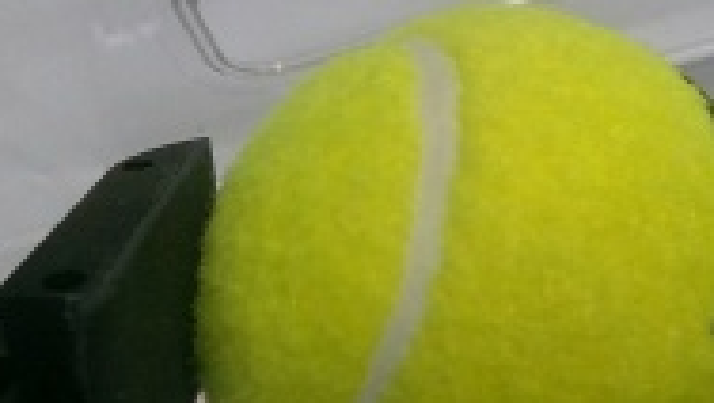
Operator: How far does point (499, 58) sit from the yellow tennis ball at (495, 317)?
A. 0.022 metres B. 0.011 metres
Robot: A.
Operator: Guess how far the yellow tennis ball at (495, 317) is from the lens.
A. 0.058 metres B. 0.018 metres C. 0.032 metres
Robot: A.
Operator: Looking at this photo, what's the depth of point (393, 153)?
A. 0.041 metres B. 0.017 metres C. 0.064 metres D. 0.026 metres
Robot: C.
